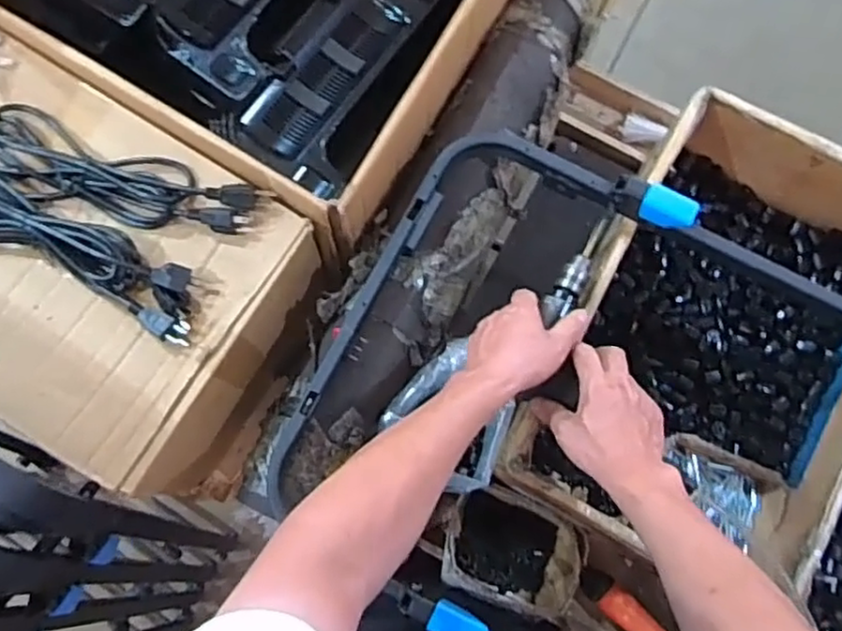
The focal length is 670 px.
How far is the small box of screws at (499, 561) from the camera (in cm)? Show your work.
Endpoints: (446, 525), (578, 579)
Actual span: about 18.2 cm
Span in pixels = sqrt((578 - 446)^2 + (579 - 525)^2) = 143 px
Depth = focal length * actual span / span in pixels = 670 * 18.2 / 143 = 85.3 cm
